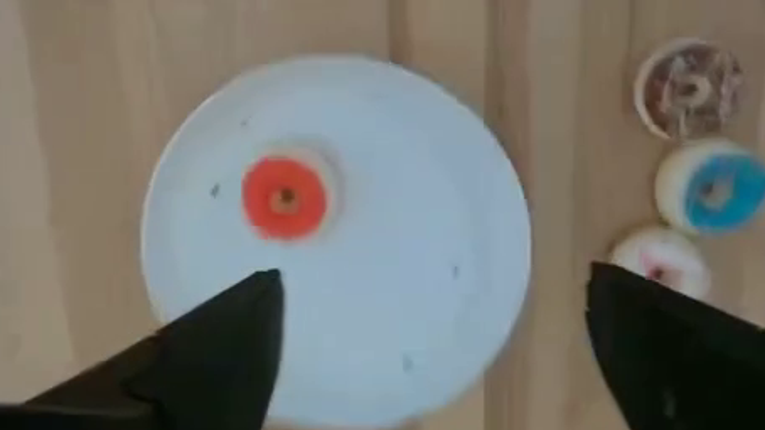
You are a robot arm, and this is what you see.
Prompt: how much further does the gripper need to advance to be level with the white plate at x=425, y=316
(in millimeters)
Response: 158 mm

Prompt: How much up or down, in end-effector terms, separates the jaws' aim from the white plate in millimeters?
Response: 113 mm down

